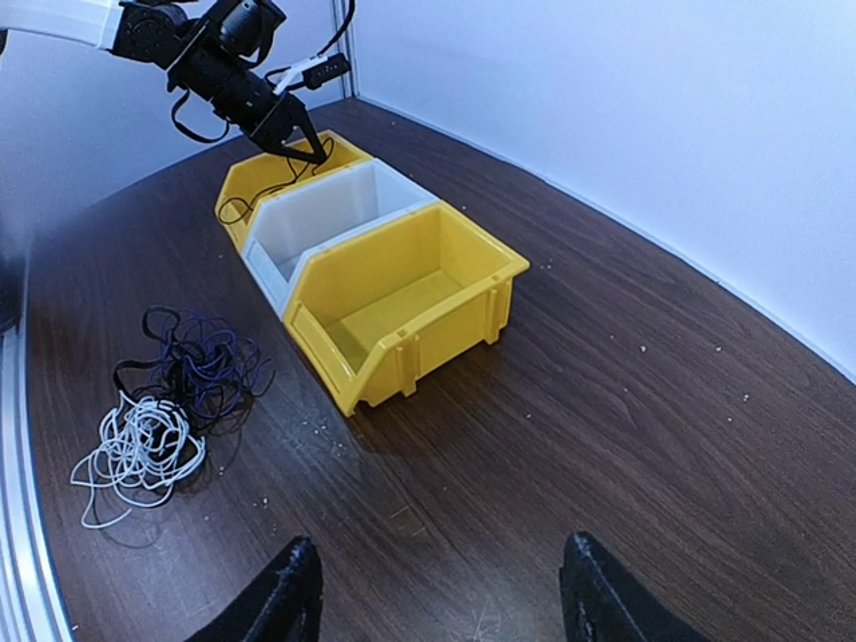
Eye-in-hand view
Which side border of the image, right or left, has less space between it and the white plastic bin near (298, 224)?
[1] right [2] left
2
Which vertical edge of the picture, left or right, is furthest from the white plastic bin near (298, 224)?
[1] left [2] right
2
